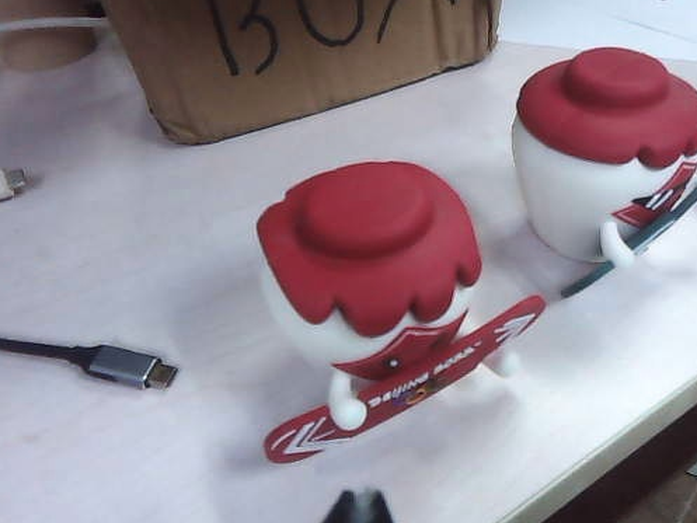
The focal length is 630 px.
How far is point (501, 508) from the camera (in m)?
0.188
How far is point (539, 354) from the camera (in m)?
0.226
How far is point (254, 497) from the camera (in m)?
0.193
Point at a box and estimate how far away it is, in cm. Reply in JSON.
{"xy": [254, 24], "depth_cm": 29.0}
